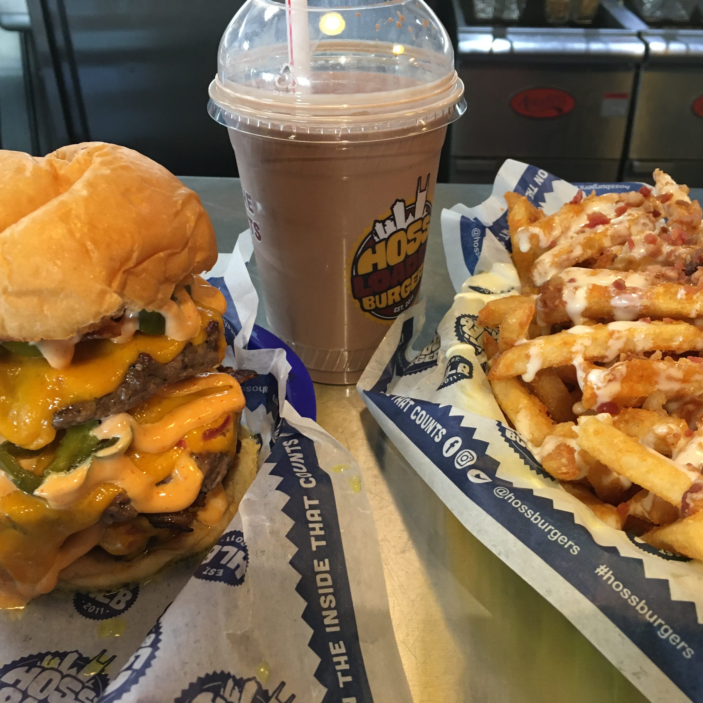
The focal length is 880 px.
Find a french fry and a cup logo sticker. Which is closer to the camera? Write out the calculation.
French fry: pixel (633, 459), depth ≈ 29.6 cm
Cup logo sticker: pixel (392, 258), depth ≈ 39.5 cm
Compare the depths: 29.6 < 39.5
Answer: french fry
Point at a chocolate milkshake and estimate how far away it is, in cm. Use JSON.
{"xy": [339, 183], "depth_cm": 36.5}
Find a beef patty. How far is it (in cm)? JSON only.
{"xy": [144, 382], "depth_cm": 32.1}
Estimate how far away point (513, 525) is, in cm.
30.8
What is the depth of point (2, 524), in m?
0.32
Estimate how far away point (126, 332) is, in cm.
31.4
